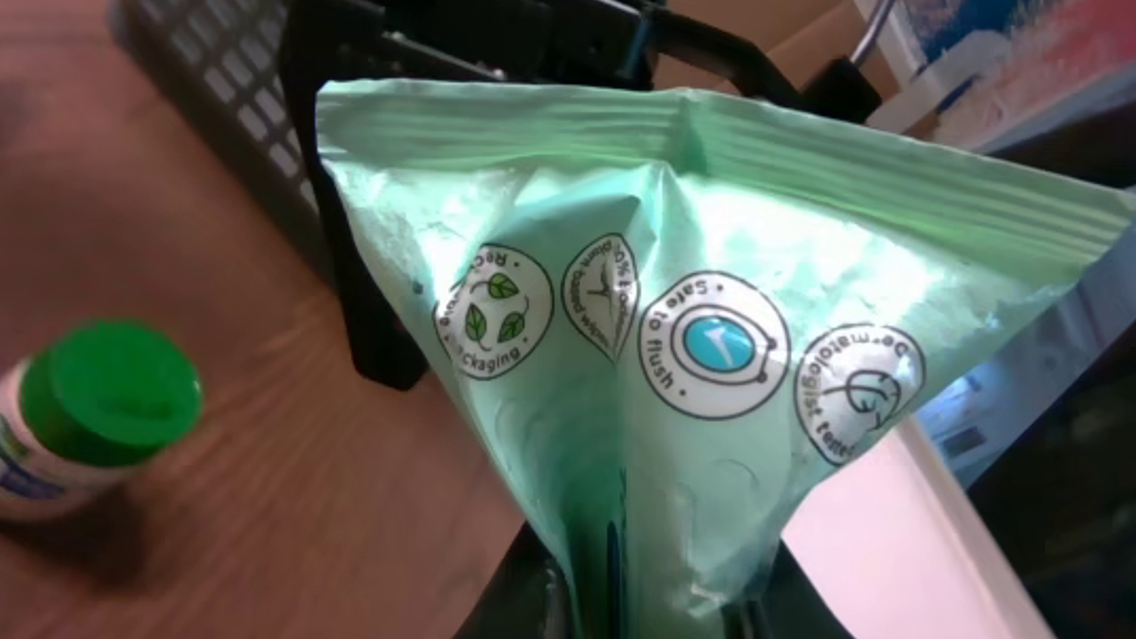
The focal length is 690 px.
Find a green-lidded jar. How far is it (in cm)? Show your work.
Location: (96, 403)
Edge pixels: (32, 359), (110, 485)
Span in the image = sqrt((110 - 32)^2 + (485 - 359)^2) = 148 px
Actual span: about 6.4 cm
Depth = focal length * actual span / span in the image = 690 * 6.4 / 148 = 29.8 cm
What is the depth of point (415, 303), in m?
0.075
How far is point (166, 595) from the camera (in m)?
0.360
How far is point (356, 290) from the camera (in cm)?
15.8
